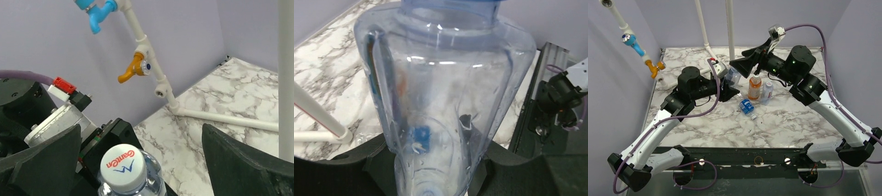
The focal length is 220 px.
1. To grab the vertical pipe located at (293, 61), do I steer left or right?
right
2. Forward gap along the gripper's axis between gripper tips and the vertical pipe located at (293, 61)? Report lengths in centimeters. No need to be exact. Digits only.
9
